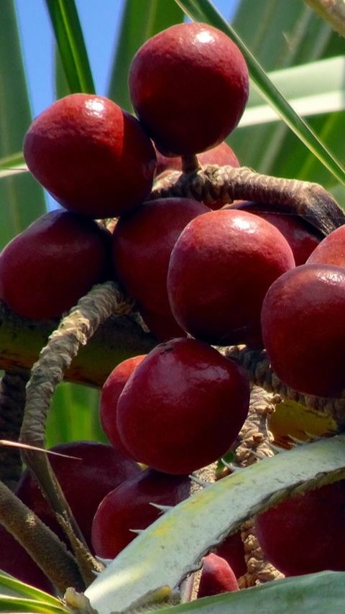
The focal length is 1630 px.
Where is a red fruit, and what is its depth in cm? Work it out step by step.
Location: (225, 275)
Opposite edges: (200, 338), (249, 213)
Span in pixels = √((249 - 200)² + (338 - 213)²) = 134 px
True span ≈ 5.9 cm
Depth = focal length × true span / span in pixels = 1630 × 5.9 / 134 = 71.8 cm
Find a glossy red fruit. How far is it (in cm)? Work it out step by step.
Location: (182, 406)
Opposite edges: (137, 459), (225, 359)
Span in pixels = √((225 - 137)² + (459 - 359)²) = 133 px
True span ≈ 5.8 cm
Depth = focal length × true span / span in pixels = 1630 × 5.8 / 133 = 71.1 cm
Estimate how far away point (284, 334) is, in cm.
67.5
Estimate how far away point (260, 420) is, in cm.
75.5
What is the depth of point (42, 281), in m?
0.836
